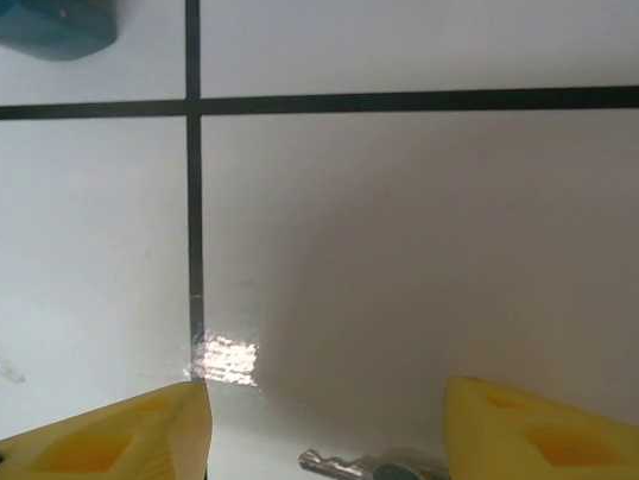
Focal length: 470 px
Question: Straight-line distance, point [31, 60] to the padlock near [32, 14] (cm)?
Answer: 3.1

Question: If you measured straight from the key near [378, 477] to point [583, 428] with a ruler, what would you get (cm)?
Answer: 5.0

Question: Which is nearer to the camera, would you say: the key near [378, 477] or point [583, 428]?
Answer: point [583, 428]

Question: Give me the direct distance from point [126, 408] to point [564, 245]. In cm, please.
Answer: 8.3

Question: what depth is point [359, 257] at
In cm, please.
Answer: 10.0

Question: What is the distance between the camera and the padlock near [32, 14] (cm)?
Answer: 9.1

Question: In this picture, how far from the camera is point [584, 229] (cm)?
Answer: 8.6

Question: point [564, 245] further than 4 centimeters from cam
Answer: Yes

